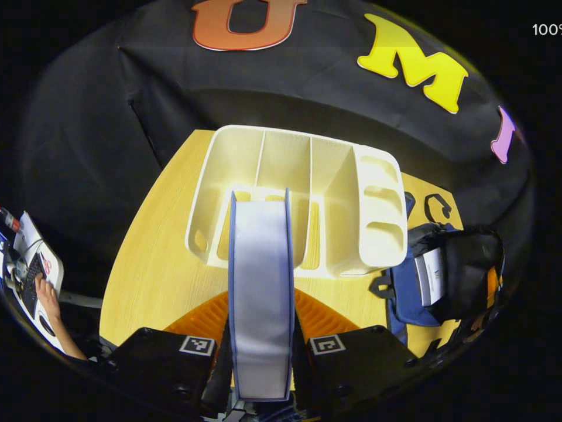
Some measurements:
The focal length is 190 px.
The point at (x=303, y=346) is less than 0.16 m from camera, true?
Yes
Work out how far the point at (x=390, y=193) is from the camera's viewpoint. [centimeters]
28.8 cm
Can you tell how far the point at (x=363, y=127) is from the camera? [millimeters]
421 mm
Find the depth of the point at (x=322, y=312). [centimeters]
10.1 cm
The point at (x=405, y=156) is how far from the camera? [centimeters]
48.3 cm
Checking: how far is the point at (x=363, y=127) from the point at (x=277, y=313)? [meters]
0.514 m
